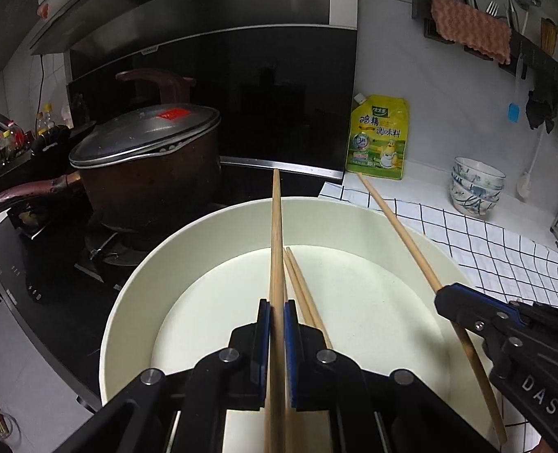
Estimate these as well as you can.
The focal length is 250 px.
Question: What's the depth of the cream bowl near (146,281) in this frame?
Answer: 0.180 m

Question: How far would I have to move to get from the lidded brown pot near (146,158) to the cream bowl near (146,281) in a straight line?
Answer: 0.109 m

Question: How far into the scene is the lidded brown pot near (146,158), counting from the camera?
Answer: 0.199 m

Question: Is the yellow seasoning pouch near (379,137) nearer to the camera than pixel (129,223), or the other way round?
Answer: Pixel (129,223)

